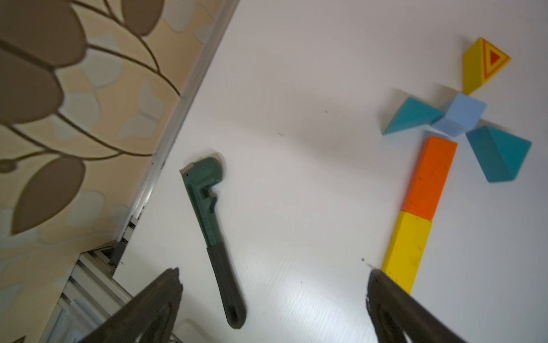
Distance between end-effector fingertips and the orange bar at (x=438, y=150)?
Options: 11.5 centimeters | 24.1 centimeters

24.1 centimeters

Distance between end-effector fingertips and the light-blue cube at (x=463, y=110)?
Options: 54.8 centimeters | 26.1 centimeters

26.1 centimeters

